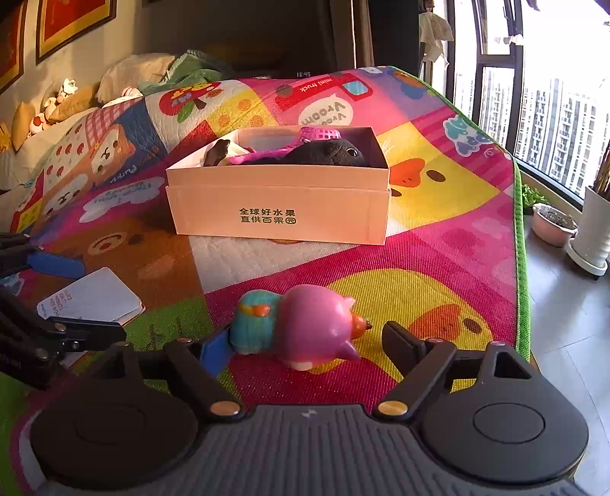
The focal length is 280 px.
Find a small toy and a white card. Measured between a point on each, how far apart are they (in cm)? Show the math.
Small toy: at (308, 326), depth ≈ 11.5 cm
White card: at (98, 297), depth ≈ 16.9 cm
Difference in the image plane ≈ 15.8 cm
Depth difference = 16.9 - 11.5 = 5.4 cm
Total distance = √(difference in the image plane² + depth difference²) = √(15.8² + 5.4²) = 16.7 cm
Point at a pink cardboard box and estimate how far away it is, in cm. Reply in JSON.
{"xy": [337, 203], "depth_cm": 22.0}
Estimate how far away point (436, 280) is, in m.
0.20
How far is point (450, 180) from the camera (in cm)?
35.1
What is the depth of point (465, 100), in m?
2.55
